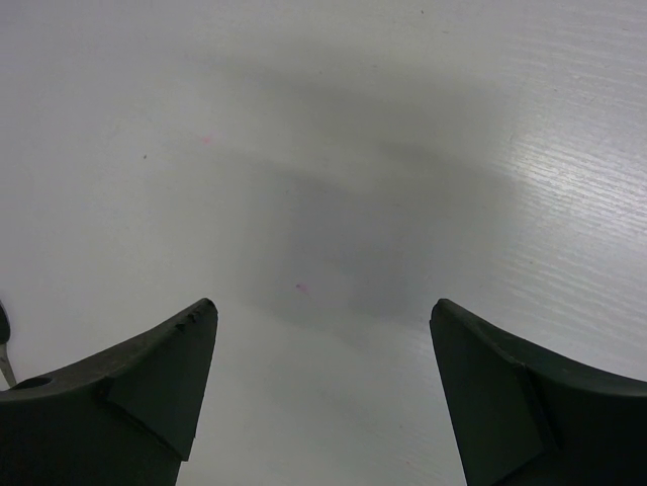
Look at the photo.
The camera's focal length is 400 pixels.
Guess how far the surface at (220, 120) is from the lens. 9.7 in
How far does the surface at (395, 454) lie from the point of view of this shot? 10.0 in
does the surface at (393, 452) sit closer to the lens than the surface at (541, 401) does No
Which object has the greater depth, the surface at (309, 365) or the surface at (385, 210)? The surface at (309, 365)
Give the depth of the surface at (369, 232) relative to the camera. 9.0 in
Roughly how far is the surface at (369, 232) from the surface at (385, 210) in the actual scene? 0.6 in
